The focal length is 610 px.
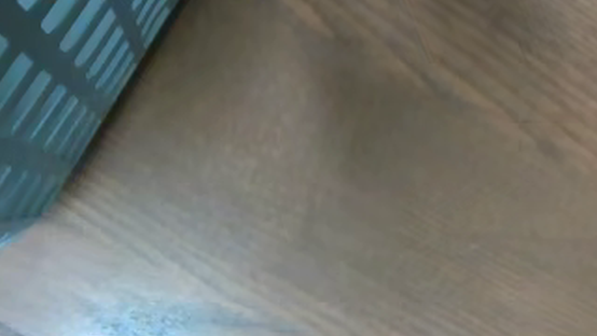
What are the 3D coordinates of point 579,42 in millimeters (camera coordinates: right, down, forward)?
(210, -95, 425)

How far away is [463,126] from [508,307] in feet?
0.42

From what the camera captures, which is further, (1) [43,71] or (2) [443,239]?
(2) [443,239]

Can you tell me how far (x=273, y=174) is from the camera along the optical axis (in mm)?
404

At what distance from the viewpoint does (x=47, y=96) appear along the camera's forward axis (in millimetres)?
253

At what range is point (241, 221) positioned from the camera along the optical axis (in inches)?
15.73

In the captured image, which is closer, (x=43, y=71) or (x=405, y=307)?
(x=43, y=71)

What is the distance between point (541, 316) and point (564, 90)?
16.4cm

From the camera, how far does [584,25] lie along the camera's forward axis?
427mm

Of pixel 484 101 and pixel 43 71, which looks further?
pixel 484 101

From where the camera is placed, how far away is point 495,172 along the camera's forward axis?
410 mm

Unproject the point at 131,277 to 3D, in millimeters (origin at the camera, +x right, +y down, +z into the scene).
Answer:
(-99, 67, 393)

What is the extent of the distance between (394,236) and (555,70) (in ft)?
0.56

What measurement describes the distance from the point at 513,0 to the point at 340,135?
0.17 meters

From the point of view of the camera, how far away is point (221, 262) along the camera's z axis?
0.40 m

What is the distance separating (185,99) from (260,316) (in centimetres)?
14.6

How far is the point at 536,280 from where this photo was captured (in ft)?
1.32

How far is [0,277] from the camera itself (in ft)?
1.28

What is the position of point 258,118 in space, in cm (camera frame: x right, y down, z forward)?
(-2.4, -3.3, 40.8)

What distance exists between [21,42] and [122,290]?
22.1 cm

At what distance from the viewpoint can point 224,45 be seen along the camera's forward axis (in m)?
0.41
